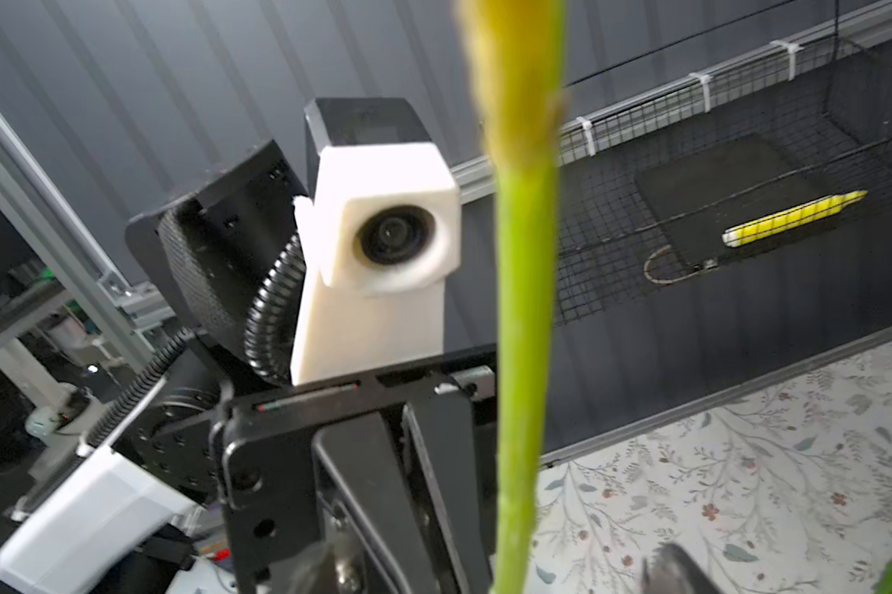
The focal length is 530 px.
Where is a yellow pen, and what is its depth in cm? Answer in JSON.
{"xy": [826, 205], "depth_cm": 45.0}
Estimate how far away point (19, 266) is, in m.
0.620
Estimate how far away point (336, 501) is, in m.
0.143
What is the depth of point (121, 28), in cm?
46.6
